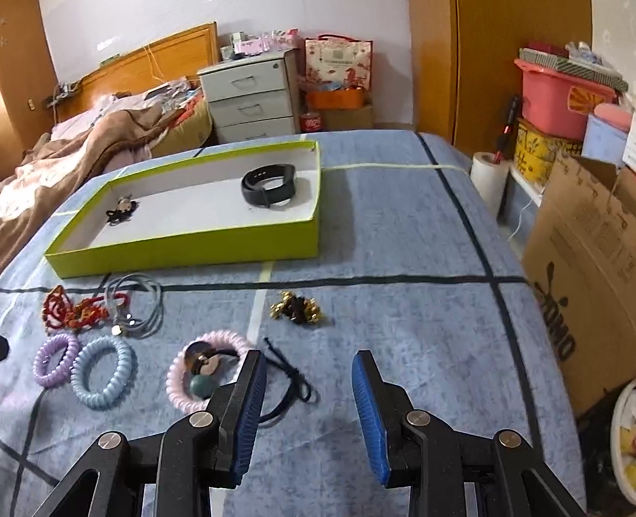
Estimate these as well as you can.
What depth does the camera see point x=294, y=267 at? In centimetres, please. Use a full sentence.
The estimated depth of point x=294, y=267 from the camera is 21.4 centimetres.
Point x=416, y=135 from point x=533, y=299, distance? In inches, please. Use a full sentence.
Between point x=416, y=135 and point x=533, y=299, the distance is 10.9 inches.
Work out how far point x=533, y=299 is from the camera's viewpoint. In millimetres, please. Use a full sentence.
The depth of point x=533, y=299 is 171 millimetres.
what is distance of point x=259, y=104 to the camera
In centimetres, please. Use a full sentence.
The depth of point x=259, y=104 is 124.0 centimetres.
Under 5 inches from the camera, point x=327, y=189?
no
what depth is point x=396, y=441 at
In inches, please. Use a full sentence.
Point x=396, y=441 sits 2.7 inches from the camera.
